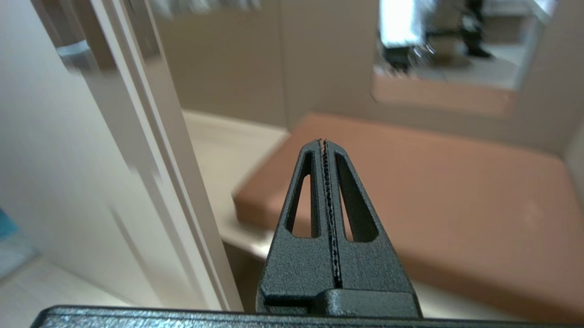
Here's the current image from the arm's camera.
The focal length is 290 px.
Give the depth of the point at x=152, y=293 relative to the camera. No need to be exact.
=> Looks like 81 centimetres.
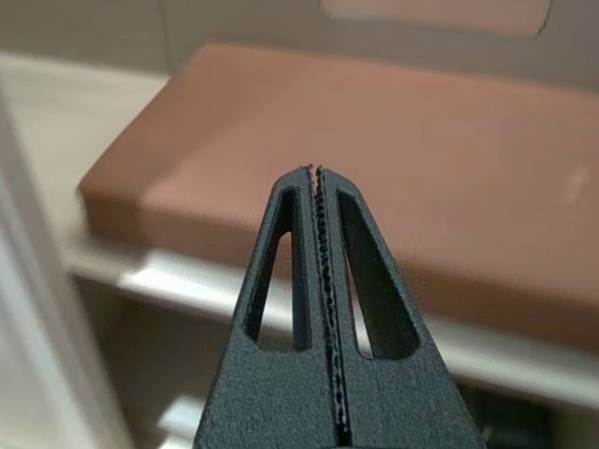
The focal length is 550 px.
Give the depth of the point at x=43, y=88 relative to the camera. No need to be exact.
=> Looks like 100 centimetres.
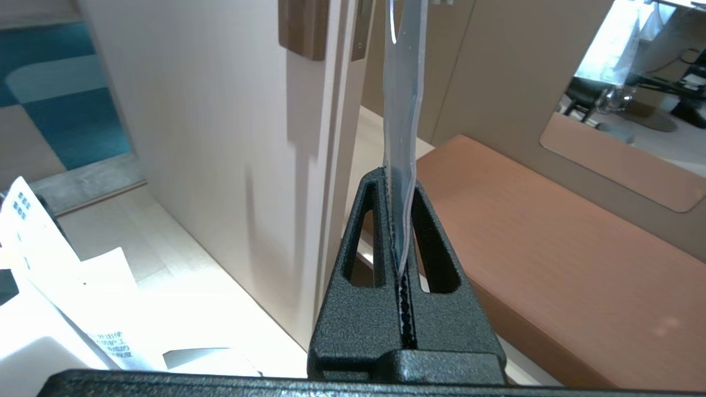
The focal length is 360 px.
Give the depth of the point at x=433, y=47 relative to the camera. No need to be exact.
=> Looks like 97 centimetres.
